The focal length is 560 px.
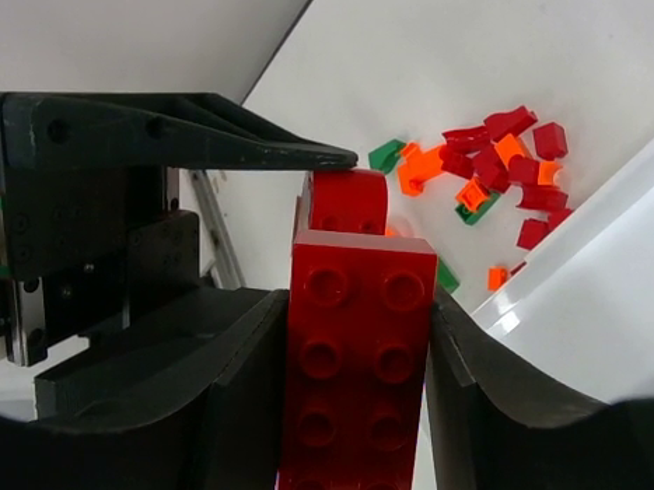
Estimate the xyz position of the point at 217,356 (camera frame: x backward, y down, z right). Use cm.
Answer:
(-9.8, 1.9, -1.9)

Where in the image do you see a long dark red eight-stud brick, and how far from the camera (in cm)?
[355, 368], 12.4 cm

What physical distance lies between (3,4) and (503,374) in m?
0.656

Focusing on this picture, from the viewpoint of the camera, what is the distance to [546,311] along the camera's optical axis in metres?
0.350

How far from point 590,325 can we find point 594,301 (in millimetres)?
15

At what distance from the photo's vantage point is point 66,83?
2.178 ft

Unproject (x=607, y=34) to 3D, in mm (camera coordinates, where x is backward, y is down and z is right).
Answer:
(-344, -139, 185)

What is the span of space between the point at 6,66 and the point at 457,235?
52.7 centimetres

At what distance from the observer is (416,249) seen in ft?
0.397

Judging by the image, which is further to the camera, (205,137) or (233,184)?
(233,184)

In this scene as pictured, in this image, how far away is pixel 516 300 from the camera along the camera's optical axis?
36.3cm

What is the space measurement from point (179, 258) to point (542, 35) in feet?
0.969

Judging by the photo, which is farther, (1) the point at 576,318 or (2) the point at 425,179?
(2) the point at 425,179

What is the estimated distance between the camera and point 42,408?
20.3cm

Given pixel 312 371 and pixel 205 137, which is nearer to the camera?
pixel 312 371

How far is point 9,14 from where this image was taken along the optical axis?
22.89 inches

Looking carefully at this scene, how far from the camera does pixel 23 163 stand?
178 mm

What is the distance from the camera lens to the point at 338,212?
0.739 ft
